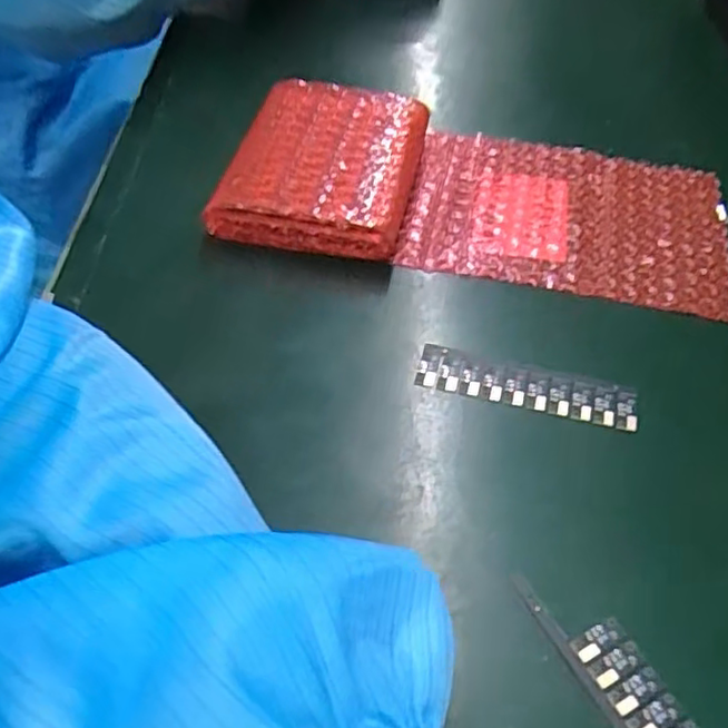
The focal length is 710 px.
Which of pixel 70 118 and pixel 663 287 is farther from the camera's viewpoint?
pixel 70 118

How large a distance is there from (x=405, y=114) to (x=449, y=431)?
201mm

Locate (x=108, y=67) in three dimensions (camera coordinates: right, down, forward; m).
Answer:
(-0.213, -0.248, 0.628)

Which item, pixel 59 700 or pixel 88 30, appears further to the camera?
pixel 88 30

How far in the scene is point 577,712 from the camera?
0.232 metres

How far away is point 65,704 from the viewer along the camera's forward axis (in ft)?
0.553

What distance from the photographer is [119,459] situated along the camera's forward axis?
20.7 cm

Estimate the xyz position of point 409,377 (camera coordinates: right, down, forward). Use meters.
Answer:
(0.021, 0.007, 0.320)

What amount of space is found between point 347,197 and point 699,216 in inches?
7.98

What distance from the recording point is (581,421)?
1.014ft

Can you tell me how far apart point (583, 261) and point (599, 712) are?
22.5 centimetres

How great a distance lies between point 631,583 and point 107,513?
192 millimetres

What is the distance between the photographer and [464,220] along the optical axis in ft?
1.277

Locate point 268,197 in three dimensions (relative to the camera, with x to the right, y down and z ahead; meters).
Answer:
(-0.047, -0.083, 0.364)

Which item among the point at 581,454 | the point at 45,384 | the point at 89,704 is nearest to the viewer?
the point at 89,704

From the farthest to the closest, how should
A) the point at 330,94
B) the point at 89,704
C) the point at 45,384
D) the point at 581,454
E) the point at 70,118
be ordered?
the point at 70,118, the point at 330,94, the point at 581,454, the point at 45,384, the point at 89,704

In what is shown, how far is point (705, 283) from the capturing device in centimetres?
36.3

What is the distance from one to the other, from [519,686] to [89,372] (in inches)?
6.95

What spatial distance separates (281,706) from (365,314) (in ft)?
0.719

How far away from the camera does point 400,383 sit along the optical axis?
0.319m

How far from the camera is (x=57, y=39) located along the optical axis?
47.5 cm

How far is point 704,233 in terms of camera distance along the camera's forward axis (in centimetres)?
39.0

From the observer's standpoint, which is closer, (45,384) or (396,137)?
(45,384)
